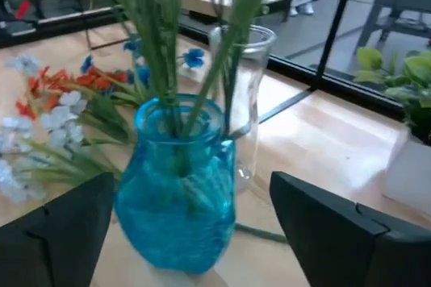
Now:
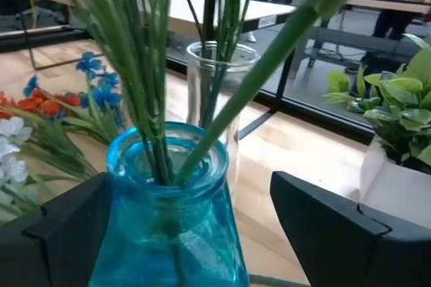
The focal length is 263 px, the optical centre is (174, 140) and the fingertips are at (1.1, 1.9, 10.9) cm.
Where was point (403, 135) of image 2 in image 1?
[427, 113]
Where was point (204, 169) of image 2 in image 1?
[204, 128]
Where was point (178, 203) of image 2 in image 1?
[185, 151]
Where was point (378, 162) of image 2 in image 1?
[402, 141]
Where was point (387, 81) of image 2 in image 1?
[409, 59]
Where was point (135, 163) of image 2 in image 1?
[157, 123]
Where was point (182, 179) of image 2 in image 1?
[188, 134]
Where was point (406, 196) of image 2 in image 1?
[428, 175]
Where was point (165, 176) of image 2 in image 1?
[178, 133]
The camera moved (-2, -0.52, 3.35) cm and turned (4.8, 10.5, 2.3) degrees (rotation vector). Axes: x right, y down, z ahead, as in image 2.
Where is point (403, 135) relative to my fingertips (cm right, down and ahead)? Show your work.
Same point in image 1: (427, 113)
Lens distortion: small
Corrected for the turn = (427, 113) rotated by (-4.8, -10.5, -2.3) degrees = (346, 130)
Parallax in x = 346 − 403 = -57 px
Pixels from centre = 346 − 174 = 172 px
Depth = (focal length × move right − pixels from centre × move ahead) / parallax = (263 × (-2) − 172 × 3.35) / (-57) = (-526 − 576.2) / (-57) = -1102.2 / (-57) = 19.3 cm
Right of the camera ≈ 17.1 cm
Down from the camera ≈ -0.4 cm
Offset = (right, down, depth) − fingertips = (17.1, -0.4, 19.3) − (1.1, 1.9, 10.9) = (16.0, -2.3, 8.4) cm
If I closed now, would that point be between the fingertips? no
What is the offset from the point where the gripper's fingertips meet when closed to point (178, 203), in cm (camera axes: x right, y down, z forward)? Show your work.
Same point in image 1: (185, 151)
Lens distortion: small
Corrected for the turn = (185, 151) rotated by (-4.8, -10.5, -2.3) degrees = (137, 174)
Parallax in x = 137 − 178 = -41 px
Pixels from centre = 137 − 174 = -37 px
Depth = (focal length × move right − pixels from centre × move ahead) / parallax = (263 × (-2) − (-37) × 3.35) / (-41) = (-526 − (-123.95)) / (-41) = -402.05 / (-41) = 9.8 cm
Right of the camera = (x − centre x) × depth / focal length = (178 − 174) × 9.8 / 263 = 0.1 cm
Down from the camera = (y − centre y) × depth / focal length = (203 − 140) × 9.8 / 263 = 2.3 cm
Offset = (right, down, depth) − fingertips = (0.1, 2.3, 9.8) − (1.1, 1.9, 10.9) = (-1.0, 0.4, -1.1) cm
If I closed now, would that point be between the fingertips? yes
